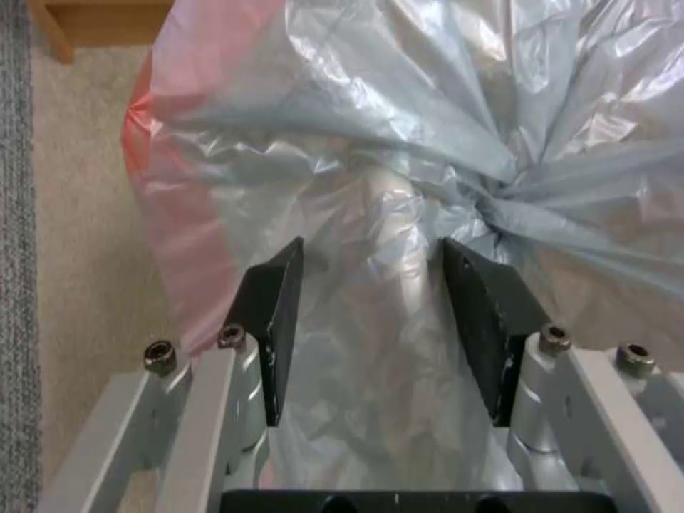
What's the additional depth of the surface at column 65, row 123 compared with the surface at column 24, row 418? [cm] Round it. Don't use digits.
seven centimetres
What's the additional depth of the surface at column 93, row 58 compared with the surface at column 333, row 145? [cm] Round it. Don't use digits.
twenty-eight centimetres
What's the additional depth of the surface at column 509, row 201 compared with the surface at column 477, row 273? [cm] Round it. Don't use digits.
three centimetres
